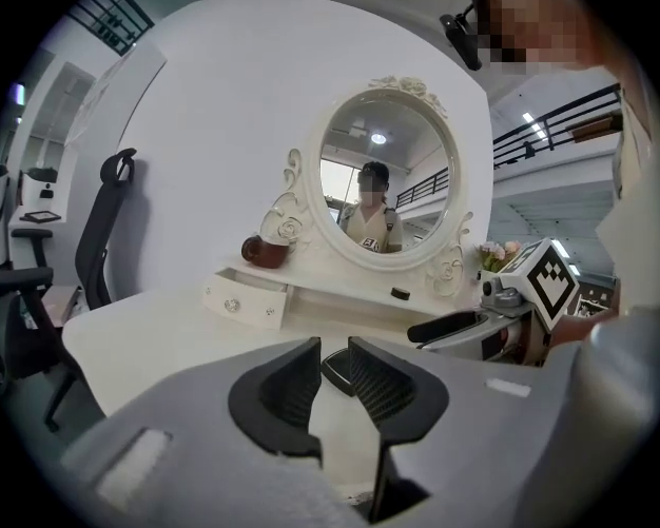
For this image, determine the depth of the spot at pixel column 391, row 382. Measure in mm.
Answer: ~62 mm
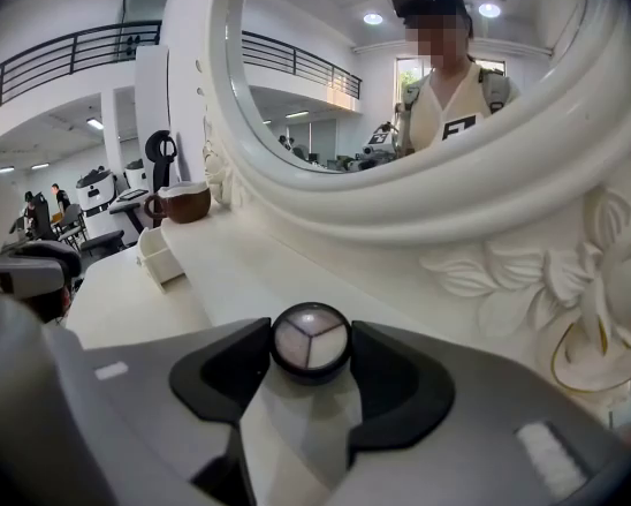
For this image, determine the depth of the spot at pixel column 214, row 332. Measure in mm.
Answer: ~70 mm
